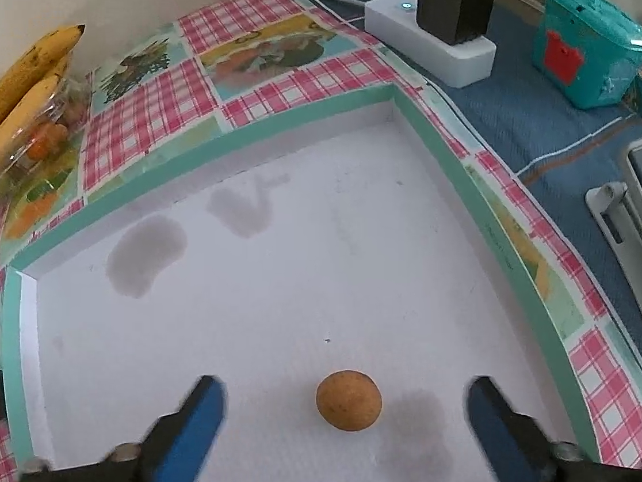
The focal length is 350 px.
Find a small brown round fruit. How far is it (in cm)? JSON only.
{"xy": [349, 400], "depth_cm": 13.1}
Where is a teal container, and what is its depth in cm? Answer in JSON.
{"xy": [589, 47], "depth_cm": 16.2}
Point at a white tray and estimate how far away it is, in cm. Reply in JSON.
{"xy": [314, 250], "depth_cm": 17.7}
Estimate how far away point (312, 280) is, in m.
0.172
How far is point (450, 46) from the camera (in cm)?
19.9
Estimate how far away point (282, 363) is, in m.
0.159
